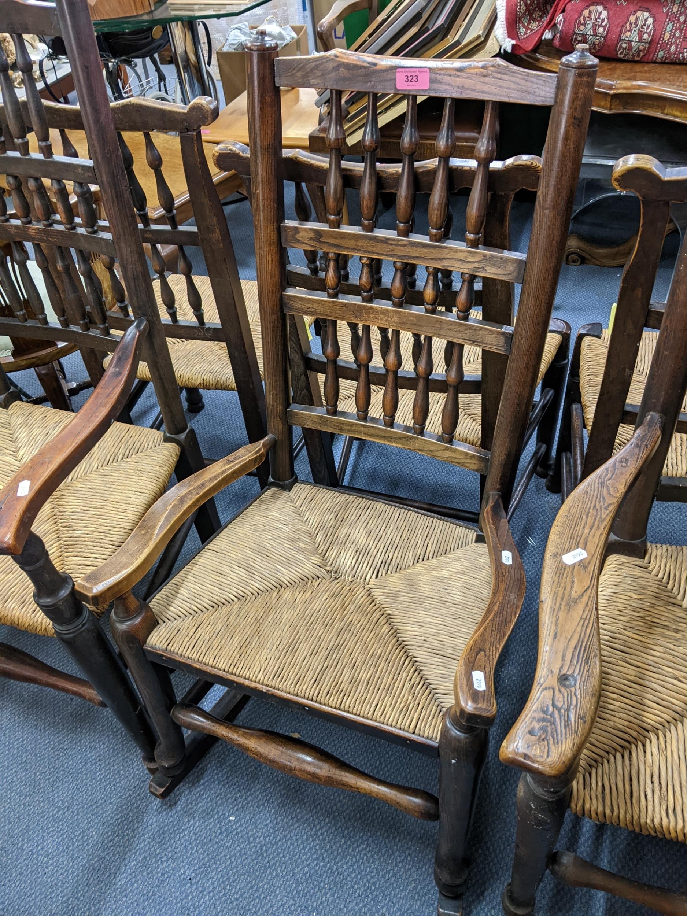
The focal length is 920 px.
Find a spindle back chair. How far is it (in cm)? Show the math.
Position in the image: (435, 260)
Opposite edges: (406, 62), (442, 458)
Apparent span = sqrt((442 - 406)^2 + (458 - 62)^2) = 398 px
Real span: about 51.9 cm
Distance = focal length * real span / apparent span = 920 * 51.9 / 398 = 120.0 cm
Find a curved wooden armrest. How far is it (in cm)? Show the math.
Position in the image: (573, 616)
Opposite edges: (538, 773), (650, 413)
Apparent span = sqrt((650 - 538)^2 + (773 - 413)^2) = 377 px
Real span: about 40.3 cm
Distance = focal length * real span / apparent span = 920 * 40.3 / 377 = 98.3 cm
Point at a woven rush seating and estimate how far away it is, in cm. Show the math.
Position in the image: (332, 605)
Opposite edges: (158, 594), (480, 616)
Apparent span = sqrt((480 - 158)^2 + (616 - 594)^2) = 323 px
Real span: about 43.6 cm
Distance = focal length * real span / apparent span = 920 * 43.6 / 323 = 124.2 cm
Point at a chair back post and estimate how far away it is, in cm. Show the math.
Position in the image: (543, 261)
Opposite edges: (503, 503), (583, 45)
Apparent span = sqrt((583 - 503)^2 + (503 - 45)^2) = 465 px
Real span: about 55.3 cm
Distance = focal length * real span / apparent span = 920 * 55.3 / 465 = 109.4 cm
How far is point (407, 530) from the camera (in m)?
1.346
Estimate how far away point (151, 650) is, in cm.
121.7
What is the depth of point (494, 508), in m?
1.266
